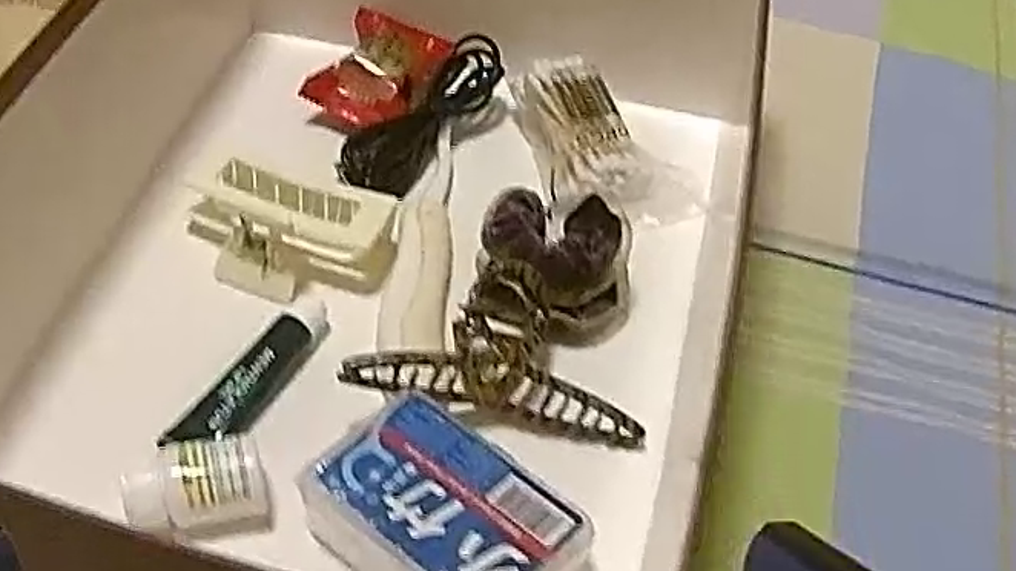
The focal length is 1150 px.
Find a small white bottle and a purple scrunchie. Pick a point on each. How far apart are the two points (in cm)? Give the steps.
Small white bottle: at (209, 484), depth ~ 38.8 cm
Purple scrunchie: at (551, 238), depth ~ 49.2 cm
Offset in the image plane ~ 15.8 cm
Depth offset = 49.2 - 38.8 = 10.4 cm
Total distance = sqrt(offset in the image plane**2 + depth offset**2) = sqrt(15.8**2 + 10.4**2) = 18.9 cm
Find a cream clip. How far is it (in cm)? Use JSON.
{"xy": [286, 223], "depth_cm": 46.7}
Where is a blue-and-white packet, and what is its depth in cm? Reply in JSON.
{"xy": [444, 514], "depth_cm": 37.0}
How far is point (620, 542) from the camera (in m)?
0.40
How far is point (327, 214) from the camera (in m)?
0.49
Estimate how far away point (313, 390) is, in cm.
44.6
